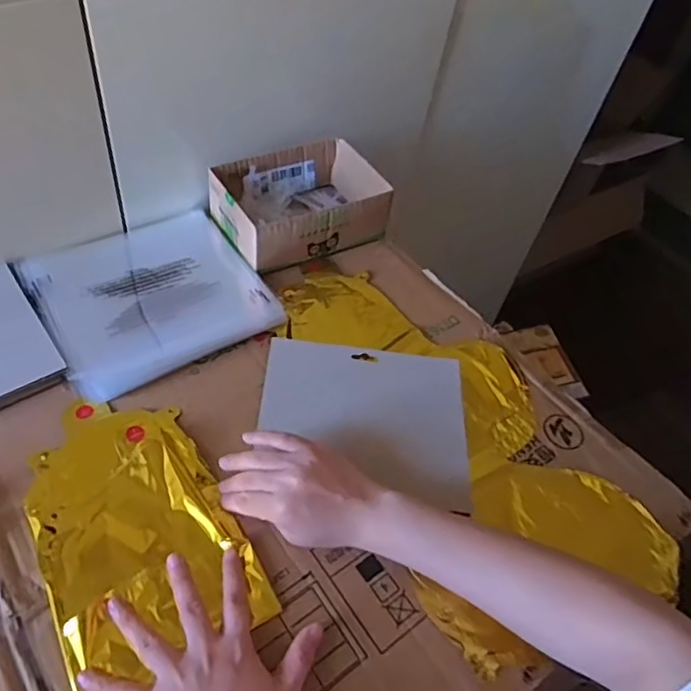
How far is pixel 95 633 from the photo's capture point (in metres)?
0.414

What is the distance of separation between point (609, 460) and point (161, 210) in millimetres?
570

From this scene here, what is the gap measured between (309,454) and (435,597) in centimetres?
14.9

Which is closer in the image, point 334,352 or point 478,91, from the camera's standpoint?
point 334,352

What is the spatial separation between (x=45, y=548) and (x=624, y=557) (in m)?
0.479

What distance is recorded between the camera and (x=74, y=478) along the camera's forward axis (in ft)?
1.568

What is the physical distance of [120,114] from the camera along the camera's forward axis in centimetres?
64.2

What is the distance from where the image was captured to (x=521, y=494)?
0.547 metres

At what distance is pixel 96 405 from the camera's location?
20.74 inches

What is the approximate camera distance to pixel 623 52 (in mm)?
1089

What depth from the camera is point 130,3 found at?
0.593 m

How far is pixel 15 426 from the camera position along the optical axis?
1.660 ft

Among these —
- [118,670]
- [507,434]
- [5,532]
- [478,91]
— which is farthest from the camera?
[478,91]

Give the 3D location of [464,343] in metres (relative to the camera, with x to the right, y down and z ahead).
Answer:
(0.127, -0.003, 0.644)

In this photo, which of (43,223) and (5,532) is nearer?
(5,532)

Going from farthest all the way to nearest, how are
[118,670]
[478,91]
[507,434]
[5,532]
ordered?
1. [478,91]
2. [507,434]
3. [5,532]
4. [118,670]

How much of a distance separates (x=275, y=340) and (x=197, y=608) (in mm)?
265

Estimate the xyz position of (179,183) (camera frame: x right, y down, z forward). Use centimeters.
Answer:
(-21.0, -20.5, 72.0)

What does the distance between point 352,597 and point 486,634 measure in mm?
106

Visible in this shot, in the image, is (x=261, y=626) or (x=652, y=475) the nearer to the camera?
(x=261, y=626)

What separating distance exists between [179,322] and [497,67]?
103.9cm

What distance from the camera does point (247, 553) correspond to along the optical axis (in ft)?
1.540

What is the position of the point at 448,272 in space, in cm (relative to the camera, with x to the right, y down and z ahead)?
(27.8, -20.0, 161.3)
